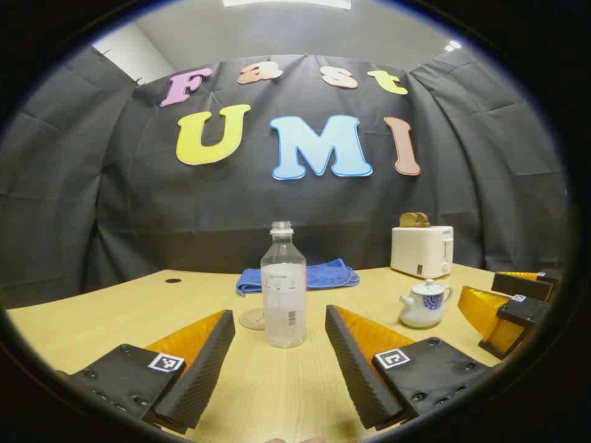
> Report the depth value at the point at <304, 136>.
~27.6 inches
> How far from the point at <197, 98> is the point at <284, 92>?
~17.8 inches
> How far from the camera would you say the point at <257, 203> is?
~27.1 inches
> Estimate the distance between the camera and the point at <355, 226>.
~27.5 inches
